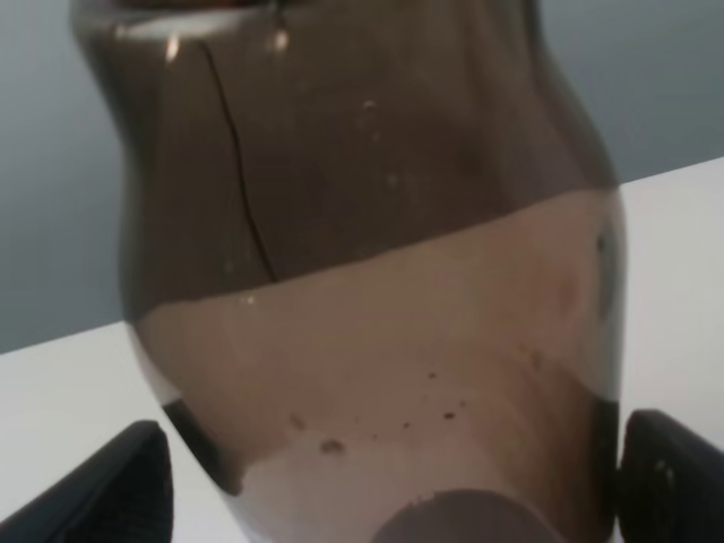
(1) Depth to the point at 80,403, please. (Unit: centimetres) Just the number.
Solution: 29
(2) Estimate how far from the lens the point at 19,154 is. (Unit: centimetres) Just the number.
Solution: 41
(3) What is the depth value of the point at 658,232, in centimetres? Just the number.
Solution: 30
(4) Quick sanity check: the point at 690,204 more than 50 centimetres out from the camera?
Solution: No
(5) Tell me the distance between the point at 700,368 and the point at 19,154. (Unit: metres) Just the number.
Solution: 0.37
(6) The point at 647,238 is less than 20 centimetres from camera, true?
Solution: No
